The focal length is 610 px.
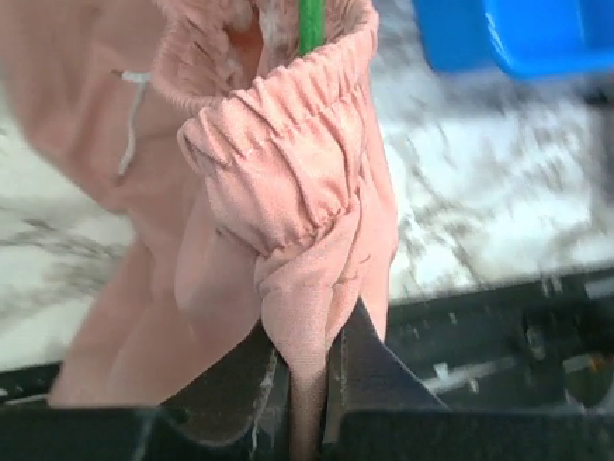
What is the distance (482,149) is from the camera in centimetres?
64.1

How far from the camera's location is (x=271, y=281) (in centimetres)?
10.5

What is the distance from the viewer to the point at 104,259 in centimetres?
47.2

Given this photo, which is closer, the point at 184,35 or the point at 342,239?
the point at 342,239

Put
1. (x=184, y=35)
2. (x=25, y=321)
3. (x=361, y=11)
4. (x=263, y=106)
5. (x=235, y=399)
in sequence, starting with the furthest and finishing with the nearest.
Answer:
(x=25, y=321) → (x=184, y=35) → (x=361, y=11) → (x=263, y=106) → (x=235, y=399)

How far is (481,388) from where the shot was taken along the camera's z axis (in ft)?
2.066

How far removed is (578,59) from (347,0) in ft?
1.566

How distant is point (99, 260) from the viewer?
0.470 metres

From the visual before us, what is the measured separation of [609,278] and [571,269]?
7.2 centimetres

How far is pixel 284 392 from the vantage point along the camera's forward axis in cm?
8.4

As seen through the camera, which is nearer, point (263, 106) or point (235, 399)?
point (235, 399)

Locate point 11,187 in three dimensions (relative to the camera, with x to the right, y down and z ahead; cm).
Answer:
(-20.9, -3.1, 44.5)

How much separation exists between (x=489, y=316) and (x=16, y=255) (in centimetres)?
45.5

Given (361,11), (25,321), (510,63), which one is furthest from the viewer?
(510,63)

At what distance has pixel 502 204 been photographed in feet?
2.143

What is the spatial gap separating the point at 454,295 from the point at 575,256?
0.189 m

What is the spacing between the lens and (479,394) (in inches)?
24.77

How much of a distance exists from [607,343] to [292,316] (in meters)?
0.639

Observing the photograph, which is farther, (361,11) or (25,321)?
(25,321)

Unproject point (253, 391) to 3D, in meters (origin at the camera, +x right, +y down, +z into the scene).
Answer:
(-0.007, 0.022, 0.084)

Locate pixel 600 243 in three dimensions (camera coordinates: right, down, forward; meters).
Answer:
(0.362, 0.017, 0.723)

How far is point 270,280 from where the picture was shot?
0.344 ft

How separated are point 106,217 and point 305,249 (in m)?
0.396
